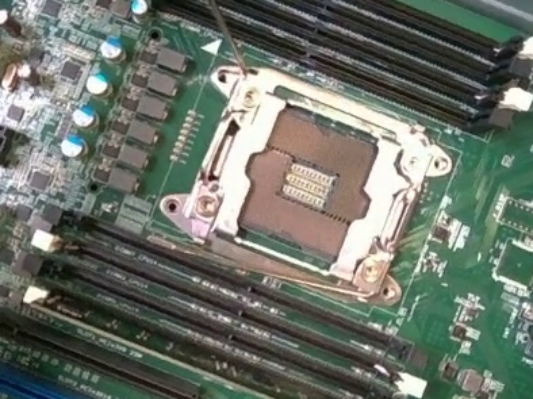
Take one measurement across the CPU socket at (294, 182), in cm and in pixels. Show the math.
True span ≈ 8.4 cm
Edge pixels: (208, 148), (405, 226)
Span in pixels = sqrt((405 - 208)^2 + (226 - 148)^2) = 212 px
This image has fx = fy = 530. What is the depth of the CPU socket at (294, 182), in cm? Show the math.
Distance from the camera = focal length * true span / span in pixels = 530 * 8.4 / 212 = 21.0 cm
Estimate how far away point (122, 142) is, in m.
0.215
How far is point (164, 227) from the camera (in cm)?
21.5
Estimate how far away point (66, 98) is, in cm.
21.6
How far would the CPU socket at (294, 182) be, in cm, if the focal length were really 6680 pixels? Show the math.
Distance from the camera = focal length * true span / span in pixels = 6680 * 8.4 / 212 = 264.7 cm
